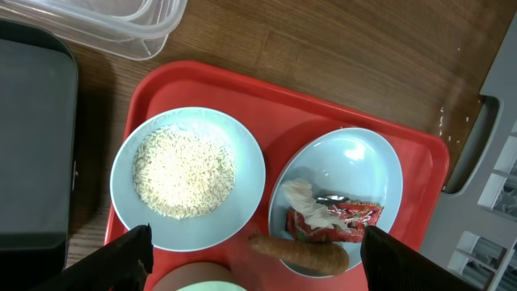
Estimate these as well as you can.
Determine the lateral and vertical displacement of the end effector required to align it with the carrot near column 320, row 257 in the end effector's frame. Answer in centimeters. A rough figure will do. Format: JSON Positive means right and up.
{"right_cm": 7, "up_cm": -16}
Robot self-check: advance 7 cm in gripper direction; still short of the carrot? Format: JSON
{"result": true}
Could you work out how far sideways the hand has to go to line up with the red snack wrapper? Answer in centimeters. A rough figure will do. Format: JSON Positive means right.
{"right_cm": 12}
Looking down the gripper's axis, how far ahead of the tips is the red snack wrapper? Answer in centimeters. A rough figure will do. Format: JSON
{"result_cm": 18}
